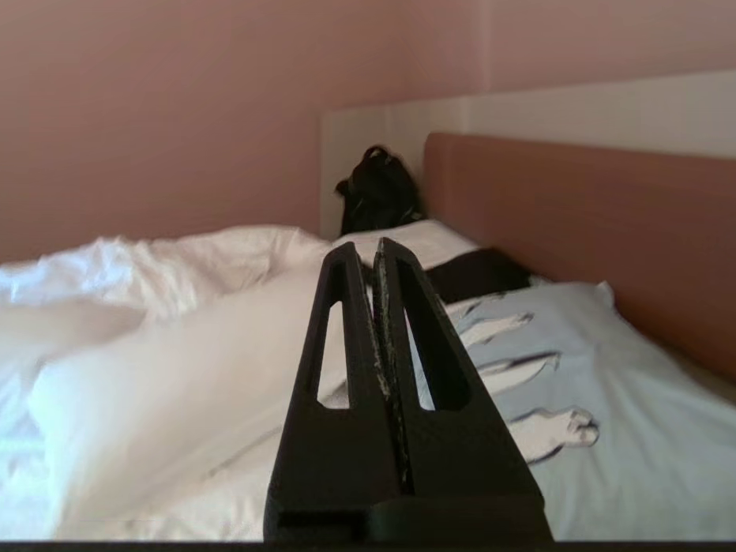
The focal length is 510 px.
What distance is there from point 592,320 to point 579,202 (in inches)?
18.27

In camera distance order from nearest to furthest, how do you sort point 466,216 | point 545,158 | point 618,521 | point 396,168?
point 618,521
point 545,158
point 466,216
point 396,168

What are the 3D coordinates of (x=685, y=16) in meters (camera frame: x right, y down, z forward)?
(0.574, -0.472, 0.957)

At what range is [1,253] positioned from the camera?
7.451 feet

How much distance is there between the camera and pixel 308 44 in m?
2.333

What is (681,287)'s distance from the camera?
0.827m

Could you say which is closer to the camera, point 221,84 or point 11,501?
point 11,501

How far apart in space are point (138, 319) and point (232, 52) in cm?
152.7

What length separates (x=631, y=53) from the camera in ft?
3.575

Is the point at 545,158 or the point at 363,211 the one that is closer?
the point at 545,158

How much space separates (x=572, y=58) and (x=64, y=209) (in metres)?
2.181

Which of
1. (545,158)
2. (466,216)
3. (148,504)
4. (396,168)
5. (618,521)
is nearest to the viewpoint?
(618,521)

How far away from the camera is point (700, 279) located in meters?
0.793

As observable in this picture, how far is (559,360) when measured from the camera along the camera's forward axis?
587 mm

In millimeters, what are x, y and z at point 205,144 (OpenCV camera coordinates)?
(-770, -623, 2355)

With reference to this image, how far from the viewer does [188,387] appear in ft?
2.679

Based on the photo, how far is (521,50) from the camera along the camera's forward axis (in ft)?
4.880

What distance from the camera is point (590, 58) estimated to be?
1.216 meters

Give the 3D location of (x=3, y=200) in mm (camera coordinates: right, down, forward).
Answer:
(-1668, -343, 2205)

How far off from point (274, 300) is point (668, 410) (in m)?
0.711

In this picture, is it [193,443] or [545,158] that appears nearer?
[193,443]

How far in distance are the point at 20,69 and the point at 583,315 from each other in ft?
7.966

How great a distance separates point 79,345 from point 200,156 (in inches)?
59.72
